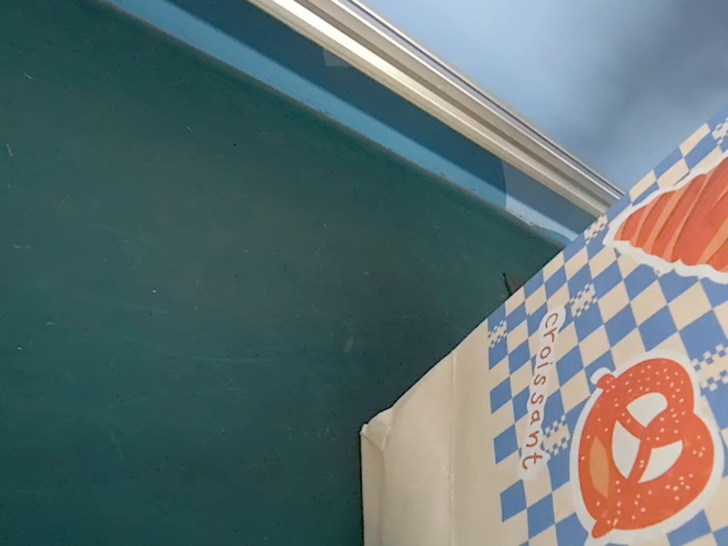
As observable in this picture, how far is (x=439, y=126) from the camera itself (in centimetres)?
49.8

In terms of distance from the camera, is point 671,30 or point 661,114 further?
point 661,114

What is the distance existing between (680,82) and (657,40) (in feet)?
0.18

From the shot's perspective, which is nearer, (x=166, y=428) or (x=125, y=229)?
(x=166, y=428)

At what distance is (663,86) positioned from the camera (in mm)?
543

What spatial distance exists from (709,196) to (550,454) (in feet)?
0.32

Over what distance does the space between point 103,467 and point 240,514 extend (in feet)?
0.17

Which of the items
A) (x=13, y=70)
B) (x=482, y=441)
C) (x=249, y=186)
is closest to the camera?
(x=482, y=441)

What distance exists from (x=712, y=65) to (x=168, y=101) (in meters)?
0.46

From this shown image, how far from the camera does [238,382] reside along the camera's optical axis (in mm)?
300

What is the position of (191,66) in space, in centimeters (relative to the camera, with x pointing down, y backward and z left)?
(-11.4, -42.2, 9.8)

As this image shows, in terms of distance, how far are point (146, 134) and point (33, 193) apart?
0.245 ft

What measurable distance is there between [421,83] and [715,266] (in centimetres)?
32.2

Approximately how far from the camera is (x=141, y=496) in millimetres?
247

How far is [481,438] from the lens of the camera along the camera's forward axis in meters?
0.23

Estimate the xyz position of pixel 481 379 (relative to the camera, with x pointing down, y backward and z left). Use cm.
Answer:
(4.3, -25.1, -5.0)

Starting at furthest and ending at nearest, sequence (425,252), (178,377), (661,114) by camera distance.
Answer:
(661,114) → (425,252) → (178,377)

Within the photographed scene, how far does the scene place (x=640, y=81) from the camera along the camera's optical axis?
537mm

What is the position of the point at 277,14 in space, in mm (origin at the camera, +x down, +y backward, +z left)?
(-143, -411, 46)

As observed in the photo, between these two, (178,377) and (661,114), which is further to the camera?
(661,114)

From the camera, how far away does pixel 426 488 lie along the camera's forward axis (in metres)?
0.25

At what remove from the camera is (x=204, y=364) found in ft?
0.97

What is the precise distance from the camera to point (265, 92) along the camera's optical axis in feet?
1.48
